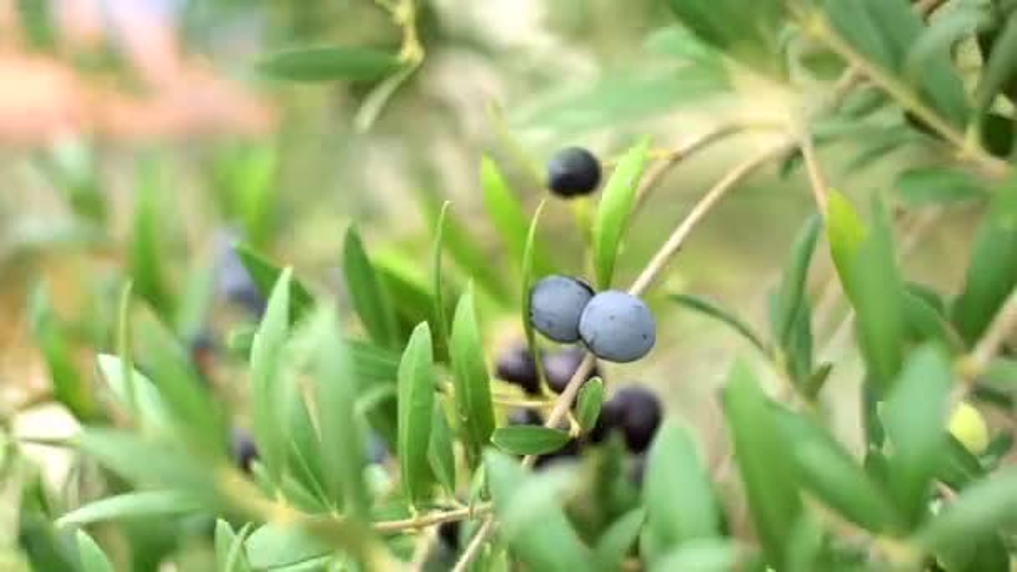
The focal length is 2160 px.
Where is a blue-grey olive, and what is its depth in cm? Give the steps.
Position in the image: (618, 326)
Edge pixels: (582, 311), (653, 345)
Apparent size = sqrt((653 - 582)^2 + (345 - 311)^2) = 79 px
Actual size ≈ 1.4 cm
Distance from the camera = focal length * actual size / apparent size = 2160 * 1.4 / 79 = 38.3 cm
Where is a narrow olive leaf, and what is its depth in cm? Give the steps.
Position in the image: (271, 380)
Edge pixels: (273, 482), (285, 270)
Apparent size = sqrt((285 - 273)^2 + (482 - 270)^2) = 212 px
Actual size ≈ 3.4 cm
Distance from the camera = focal length * actual size / apparent size = 2160 * 3.4 / 212 = 34.6 cm
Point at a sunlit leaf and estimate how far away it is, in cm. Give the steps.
Position in the image: (616, 211)
Edge pixels: (597, 285), (639, 143)
Apparent size = sqrt((639 - 597)^2 + (285 - 143)^2) = 148 px
Actual size ≈ 2.6 cm
Distance from the camera = focal length * actual size / apparent size = 2160 * 2.6 / 148 = 37.9 cm
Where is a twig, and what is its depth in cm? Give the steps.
Position in the image: (701, 213)
Edge pixels: (629, 293), (783, 139)
Apparent size = sqrt((783 - 629)^2 + (293 - 139)^2) = 218 px
Actual size ≈ 4.0 cm
Distance from the camera = focal length * actual size / apparent size = 2160 * 4.0 / 218 = 39.6 cm
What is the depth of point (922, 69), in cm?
38.0
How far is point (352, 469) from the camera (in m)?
0.30
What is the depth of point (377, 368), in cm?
39.8
